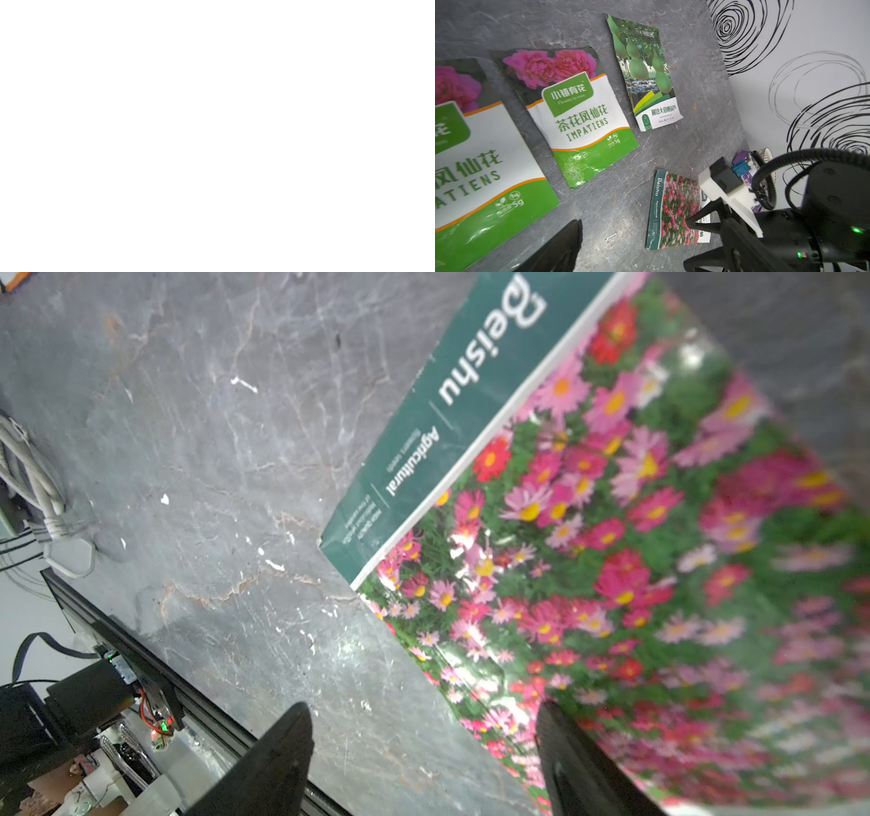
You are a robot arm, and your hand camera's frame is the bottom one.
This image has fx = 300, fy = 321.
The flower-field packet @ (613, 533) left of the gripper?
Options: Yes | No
No
